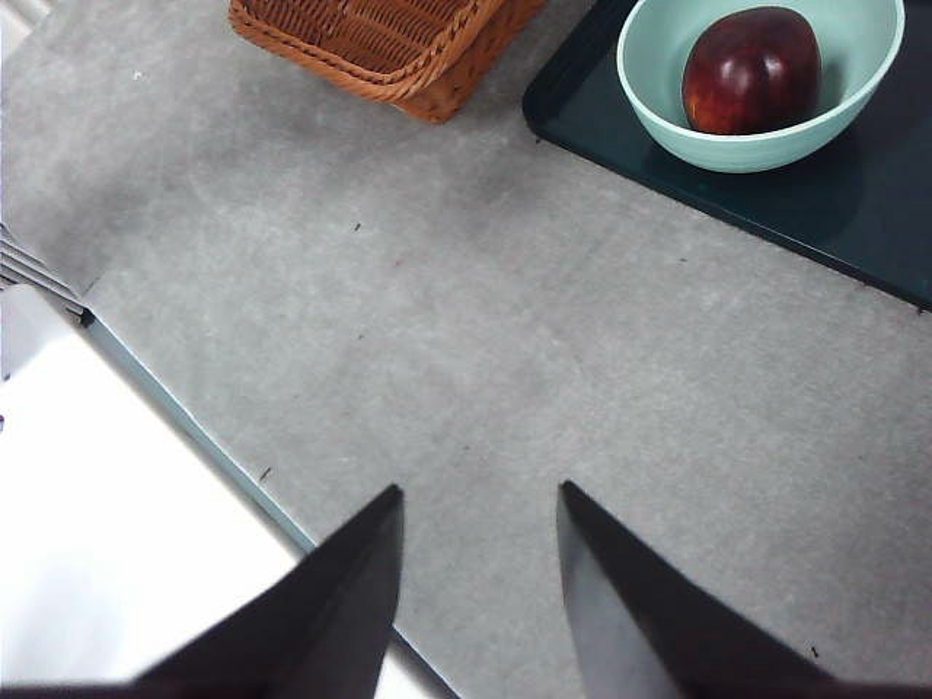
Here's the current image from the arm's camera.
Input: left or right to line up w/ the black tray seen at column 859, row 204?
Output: Right.
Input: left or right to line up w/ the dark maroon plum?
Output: Right.
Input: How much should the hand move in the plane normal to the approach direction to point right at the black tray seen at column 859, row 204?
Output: Right: 178 mm, up: 23 mm.
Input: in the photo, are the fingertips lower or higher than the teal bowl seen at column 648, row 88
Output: Lower.
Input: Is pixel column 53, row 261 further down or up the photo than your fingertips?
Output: Up.
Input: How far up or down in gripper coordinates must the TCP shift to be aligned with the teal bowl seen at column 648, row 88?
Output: Up: 74 mm.
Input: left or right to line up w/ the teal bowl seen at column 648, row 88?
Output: Right.
